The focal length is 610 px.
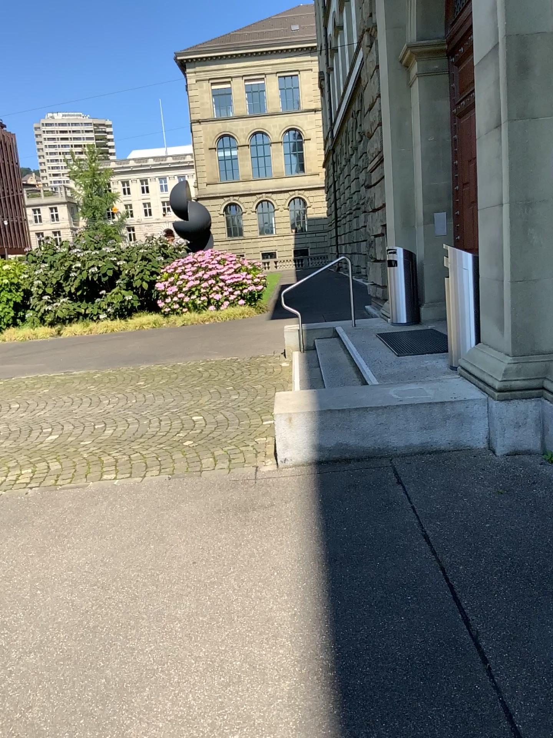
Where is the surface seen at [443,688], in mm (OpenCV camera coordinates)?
(581, 1132, 2123)

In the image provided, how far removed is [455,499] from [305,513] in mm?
868

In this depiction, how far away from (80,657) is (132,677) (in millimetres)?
280

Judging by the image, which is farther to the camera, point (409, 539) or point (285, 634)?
point (409, 539)

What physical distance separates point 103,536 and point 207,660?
4.46 ft

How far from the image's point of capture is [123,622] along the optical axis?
270 cm

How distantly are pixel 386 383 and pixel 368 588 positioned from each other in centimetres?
226

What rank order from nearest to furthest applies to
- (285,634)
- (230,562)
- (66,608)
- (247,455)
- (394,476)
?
(285,634), (66,608), (230,562), (394,476), (247,455)

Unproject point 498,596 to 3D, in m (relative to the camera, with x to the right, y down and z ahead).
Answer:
(0.94, 1.00, 2.60)

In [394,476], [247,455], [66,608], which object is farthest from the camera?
[247,455]

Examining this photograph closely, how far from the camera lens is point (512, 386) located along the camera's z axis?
13.6ft

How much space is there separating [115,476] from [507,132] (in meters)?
3.72

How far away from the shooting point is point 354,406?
4.33 m

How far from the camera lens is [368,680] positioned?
2.20 metres

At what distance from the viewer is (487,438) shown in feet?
13.7

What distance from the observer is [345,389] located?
4602 millimetres

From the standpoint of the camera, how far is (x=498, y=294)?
169 inches

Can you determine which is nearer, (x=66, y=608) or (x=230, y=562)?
(x=66, y=608)

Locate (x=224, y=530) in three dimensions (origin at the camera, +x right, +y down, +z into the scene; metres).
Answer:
(-0.29, 0.97, 3.50)

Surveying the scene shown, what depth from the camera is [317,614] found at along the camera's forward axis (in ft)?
8.61

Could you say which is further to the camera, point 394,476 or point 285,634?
point 394,476

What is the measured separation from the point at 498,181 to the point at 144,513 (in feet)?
10.5

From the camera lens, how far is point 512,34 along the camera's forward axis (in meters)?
4.00
